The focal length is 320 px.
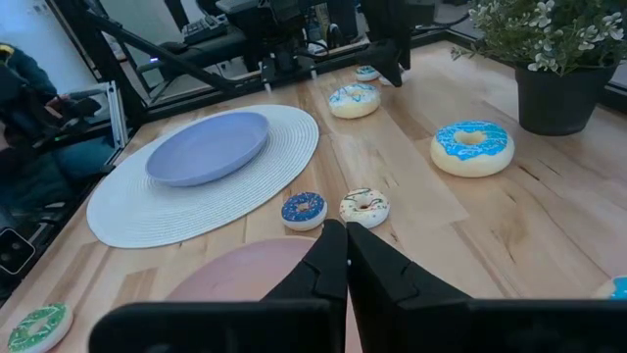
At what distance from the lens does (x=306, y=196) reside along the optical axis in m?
0.344

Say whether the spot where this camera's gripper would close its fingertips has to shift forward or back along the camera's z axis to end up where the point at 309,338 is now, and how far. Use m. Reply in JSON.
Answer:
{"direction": "back", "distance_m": 0.073}

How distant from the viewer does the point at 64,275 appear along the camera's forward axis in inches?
14.00

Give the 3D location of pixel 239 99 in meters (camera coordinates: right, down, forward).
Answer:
(-0.166, -0.174, 0.706)

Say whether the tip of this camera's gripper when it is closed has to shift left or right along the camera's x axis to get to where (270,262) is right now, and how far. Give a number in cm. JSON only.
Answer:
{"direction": "left", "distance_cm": 4.9}

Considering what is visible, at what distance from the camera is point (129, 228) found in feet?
1.300

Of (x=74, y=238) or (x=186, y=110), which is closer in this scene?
(x=74, y=238)

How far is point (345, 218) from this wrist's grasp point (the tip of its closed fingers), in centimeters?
20.1

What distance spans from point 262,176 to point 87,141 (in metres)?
0.496

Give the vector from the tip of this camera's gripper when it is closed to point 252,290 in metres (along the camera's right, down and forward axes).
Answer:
(-0.064, 0.077, 0.162)

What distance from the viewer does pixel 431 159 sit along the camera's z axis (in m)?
0.370

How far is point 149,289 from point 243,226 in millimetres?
109

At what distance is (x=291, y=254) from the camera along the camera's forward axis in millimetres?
277

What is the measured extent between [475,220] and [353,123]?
0.254 metres

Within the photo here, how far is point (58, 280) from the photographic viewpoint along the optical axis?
0.349 metres

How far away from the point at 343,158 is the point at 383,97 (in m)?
0.185

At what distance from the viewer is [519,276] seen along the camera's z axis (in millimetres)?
232

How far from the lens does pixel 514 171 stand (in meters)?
0.322

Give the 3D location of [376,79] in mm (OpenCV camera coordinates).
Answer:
(119, -188, 610)

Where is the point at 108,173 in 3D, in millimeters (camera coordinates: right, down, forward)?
(-360, -9, 553)

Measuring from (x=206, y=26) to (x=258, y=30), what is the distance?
520 mm

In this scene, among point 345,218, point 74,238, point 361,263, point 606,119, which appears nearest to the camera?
point 361,263

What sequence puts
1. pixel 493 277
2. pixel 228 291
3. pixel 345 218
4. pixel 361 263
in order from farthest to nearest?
pixel 345 218
pixel 228 291
pixel 493 277
pixel 361 263

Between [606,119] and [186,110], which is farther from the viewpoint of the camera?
[186,110]

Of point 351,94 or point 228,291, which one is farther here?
point 351,94

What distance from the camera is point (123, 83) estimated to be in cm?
67.9

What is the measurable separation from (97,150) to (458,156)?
2.146 feet
